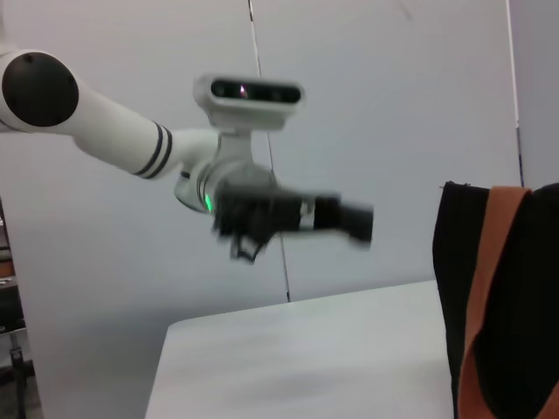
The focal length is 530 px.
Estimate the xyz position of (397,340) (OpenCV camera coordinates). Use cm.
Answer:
(13.3, 15.4, 62.7)

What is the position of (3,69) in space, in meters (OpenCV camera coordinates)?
(-0.208, -0.105, 0.394)

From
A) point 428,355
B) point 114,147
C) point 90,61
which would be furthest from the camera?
point 90,61

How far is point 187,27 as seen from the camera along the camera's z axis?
2.458ft

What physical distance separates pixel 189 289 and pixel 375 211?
310 mm

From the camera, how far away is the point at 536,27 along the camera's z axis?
0.789 meters

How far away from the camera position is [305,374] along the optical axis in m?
0.565

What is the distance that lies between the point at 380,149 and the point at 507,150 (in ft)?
0.698

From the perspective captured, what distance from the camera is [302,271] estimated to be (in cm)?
82.5

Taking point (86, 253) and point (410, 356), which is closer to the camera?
point (410, 356)

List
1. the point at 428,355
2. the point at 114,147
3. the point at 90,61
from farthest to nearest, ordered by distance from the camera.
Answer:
the point at 90,61, the point at 428,355, the point at 114,147

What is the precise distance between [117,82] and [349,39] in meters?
0.341

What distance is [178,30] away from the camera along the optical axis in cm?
74.8

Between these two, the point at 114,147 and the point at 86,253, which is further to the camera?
the point at 86,253

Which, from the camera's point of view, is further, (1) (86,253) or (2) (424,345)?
(1) (86,253)

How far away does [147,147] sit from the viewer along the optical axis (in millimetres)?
490

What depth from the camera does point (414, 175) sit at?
83.6cm

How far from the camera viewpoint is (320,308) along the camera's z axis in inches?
30.55

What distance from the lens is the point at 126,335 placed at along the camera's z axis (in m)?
0.790

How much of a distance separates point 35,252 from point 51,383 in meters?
0.196

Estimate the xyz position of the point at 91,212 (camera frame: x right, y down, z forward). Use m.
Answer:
(-0.277, 0.002, 0.760)

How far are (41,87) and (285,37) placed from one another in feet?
1.447

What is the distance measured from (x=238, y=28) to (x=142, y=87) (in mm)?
160
